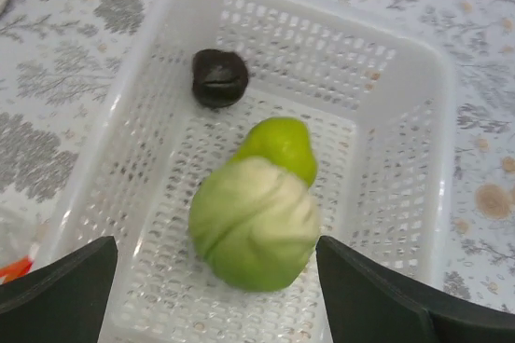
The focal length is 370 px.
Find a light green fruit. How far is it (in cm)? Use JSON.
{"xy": [254, 215], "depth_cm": 26.0}
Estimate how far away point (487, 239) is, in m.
0.39
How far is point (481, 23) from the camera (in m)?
0.48
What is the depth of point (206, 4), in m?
0.33
